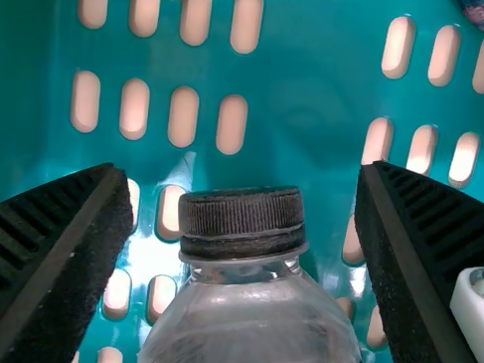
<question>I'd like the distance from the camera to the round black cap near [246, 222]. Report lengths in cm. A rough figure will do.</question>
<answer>10 centimeters</answer>
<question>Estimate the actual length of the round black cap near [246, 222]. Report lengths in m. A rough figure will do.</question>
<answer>0.04 meters</answer>
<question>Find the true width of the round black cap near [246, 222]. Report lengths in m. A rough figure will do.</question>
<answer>0.02 meters</answer>
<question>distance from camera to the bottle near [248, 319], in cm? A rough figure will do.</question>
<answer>10 centimeters</answer>
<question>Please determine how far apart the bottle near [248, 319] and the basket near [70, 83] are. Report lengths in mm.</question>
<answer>99 millimeters</answer>
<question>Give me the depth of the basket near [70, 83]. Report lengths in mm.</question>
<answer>135 millimeters</answer>
